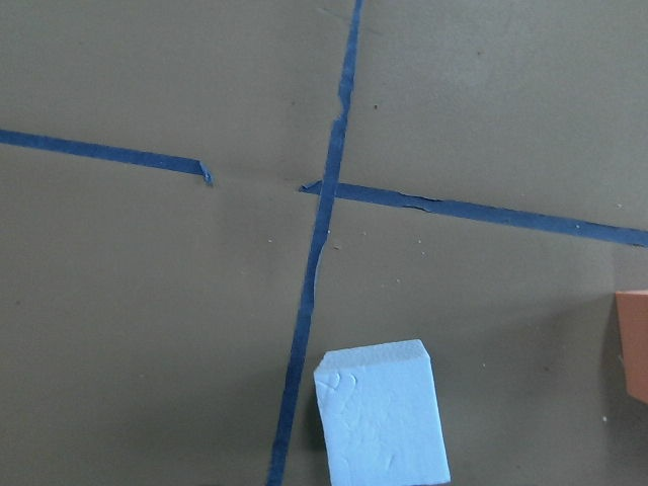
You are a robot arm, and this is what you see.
The depth of the spot at pixel [229, 87] is 31.7cm.
Measured in 3D, the distance from the spot at pixel [13, 315] to the spot at pixel [272, 65] is 24.8cm.
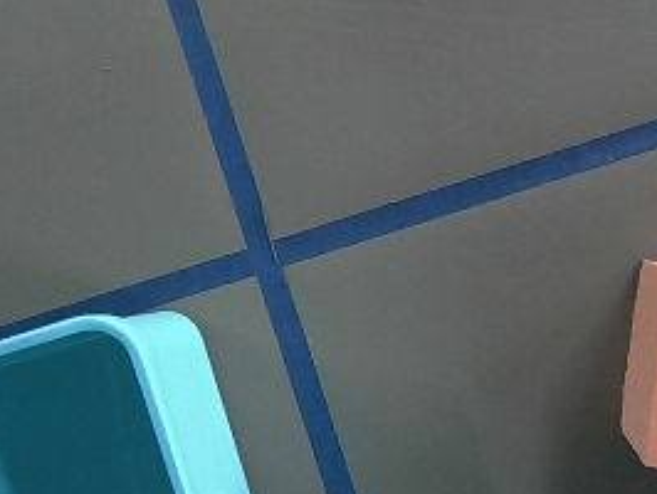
The depth of the spot at pixel [490, 376] is 40.0cm.
Measured in 3D, the distance from the spot at pixel [598, 460] to the spot at pixel [482, 129] is 12.4cm.
